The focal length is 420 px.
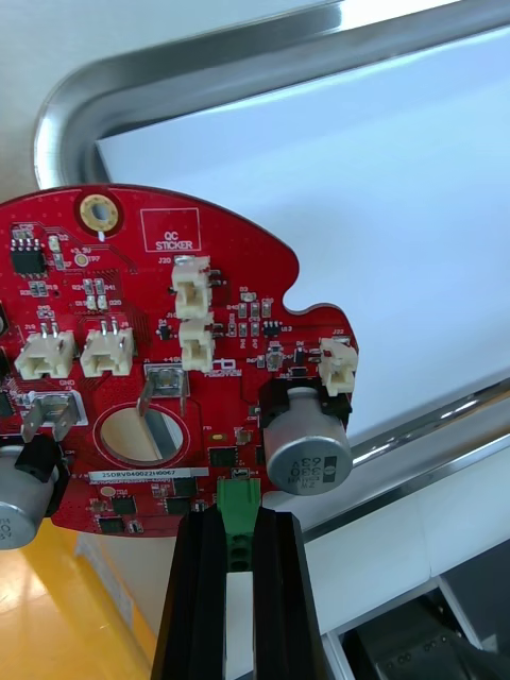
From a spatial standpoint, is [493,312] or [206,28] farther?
[493,312]

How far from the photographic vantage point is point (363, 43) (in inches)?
7.40

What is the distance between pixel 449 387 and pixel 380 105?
0.18 meters

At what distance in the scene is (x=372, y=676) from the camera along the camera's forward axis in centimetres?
50.8

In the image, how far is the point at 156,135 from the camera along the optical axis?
19.1cm

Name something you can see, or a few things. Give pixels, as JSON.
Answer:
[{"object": "round red circuit board", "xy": [180, 361]}]

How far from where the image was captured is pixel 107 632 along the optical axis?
264 millimetres

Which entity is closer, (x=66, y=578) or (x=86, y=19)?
(x=86, y=19)

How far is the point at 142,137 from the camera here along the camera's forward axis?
0.624 feet

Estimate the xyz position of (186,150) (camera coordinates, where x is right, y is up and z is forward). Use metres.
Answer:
(-0.028, 0.085, 0.196)

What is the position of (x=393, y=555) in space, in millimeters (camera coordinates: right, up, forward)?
(112, -170, 311)

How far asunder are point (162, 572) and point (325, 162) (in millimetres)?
262

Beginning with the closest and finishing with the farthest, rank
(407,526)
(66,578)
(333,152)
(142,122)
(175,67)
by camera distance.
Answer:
(175,67)
(142,122)
(333,152)
(66,578)
(407,526)

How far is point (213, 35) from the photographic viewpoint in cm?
16.0

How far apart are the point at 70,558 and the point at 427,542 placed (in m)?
0.26

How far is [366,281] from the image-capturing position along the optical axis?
23.9 cm

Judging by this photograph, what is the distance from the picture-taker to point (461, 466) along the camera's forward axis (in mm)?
258

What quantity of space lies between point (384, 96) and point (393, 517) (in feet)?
0.90
